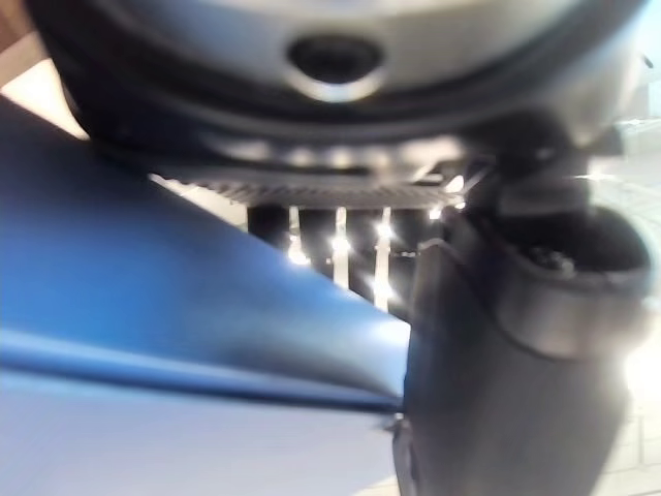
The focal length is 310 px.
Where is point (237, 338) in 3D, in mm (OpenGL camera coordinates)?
(-19, -12, -53)

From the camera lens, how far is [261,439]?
0.216 ft

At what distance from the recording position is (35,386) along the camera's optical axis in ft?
0.116

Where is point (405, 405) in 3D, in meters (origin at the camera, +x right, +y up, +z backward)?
(0.014, -0.032, -0.073)

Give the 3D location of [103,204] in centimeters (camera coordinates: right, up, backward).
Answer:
(-3.8, 1.0, -4.8)

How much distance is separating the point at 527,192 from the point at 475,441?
4.4 cm

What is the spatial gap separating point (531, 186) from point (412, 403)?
1.97 inches

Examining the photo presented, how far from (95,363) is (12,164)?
0.030 meters

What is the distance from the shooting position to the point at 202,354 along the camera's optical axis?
0.154 feet

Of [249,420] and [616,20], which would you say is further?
[249,420]

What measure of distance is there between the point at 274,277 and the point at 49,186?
39 millimetres

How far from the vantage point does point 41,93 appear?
0.692 feet

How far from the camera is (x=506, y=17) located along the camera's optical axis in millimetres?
37

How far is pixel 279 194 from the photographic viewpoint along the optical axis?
0.226 feet

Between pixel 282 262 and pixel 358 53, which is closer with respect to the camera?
pixel 358 53

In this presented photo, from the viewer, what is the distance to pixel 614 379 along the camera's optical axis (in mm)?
45

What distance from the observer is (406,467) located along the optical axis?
0.250 ft

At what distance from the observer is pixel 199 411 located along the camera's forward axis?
2.00 inches

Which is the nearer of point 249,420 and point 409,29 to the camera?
point 409,29

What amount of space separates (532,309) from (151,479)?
7.7cm

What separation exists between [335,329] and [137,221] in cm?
4.5
